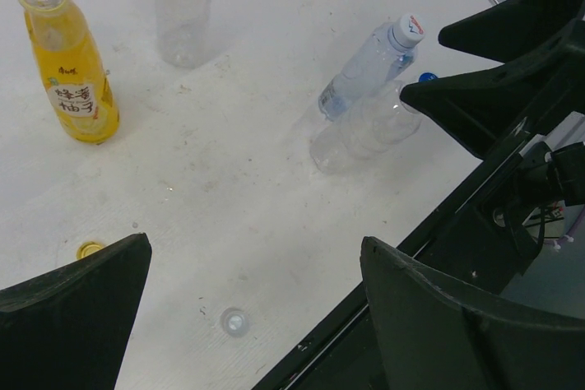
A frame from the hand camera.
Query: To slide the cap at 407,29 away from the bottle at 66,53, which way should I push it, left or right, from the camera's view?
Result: Right.
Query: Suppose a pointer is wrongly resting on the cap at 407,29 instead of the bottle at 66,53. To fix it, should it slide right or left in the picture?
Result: Left.
